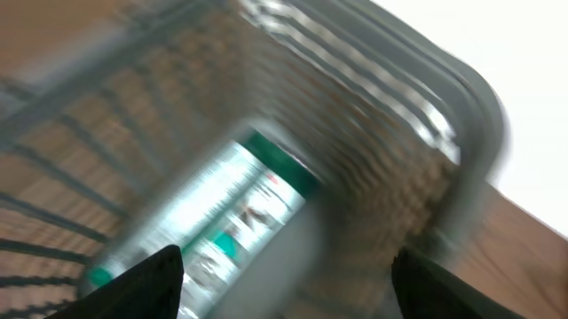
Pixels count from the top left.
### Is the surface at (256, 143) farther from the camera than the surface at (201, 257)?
Yes

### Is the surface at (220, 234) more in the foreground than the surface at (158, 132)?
No

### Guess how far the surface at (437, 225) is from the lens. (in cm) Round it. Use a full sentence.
The distance between the lens and the surface at (437, 225) is 19cm.

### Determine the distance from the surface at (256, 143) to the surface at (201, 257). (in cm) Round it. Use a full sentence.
The 3D distance between the surface at (256, 143) and the surface at (201, 257) comes to 19cm.

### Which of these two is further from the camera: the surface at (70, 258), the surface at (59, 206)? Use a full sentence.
Ranking the surface at (70, 258) and the surface at (59, 206) by depth, the farther comes out as the surface at (70, 258).

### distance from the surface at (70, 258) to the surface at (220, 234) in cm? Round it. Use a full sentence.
A string stretched from the surface at (70, 258) to the surface at (220, 234) would measure 17cm.

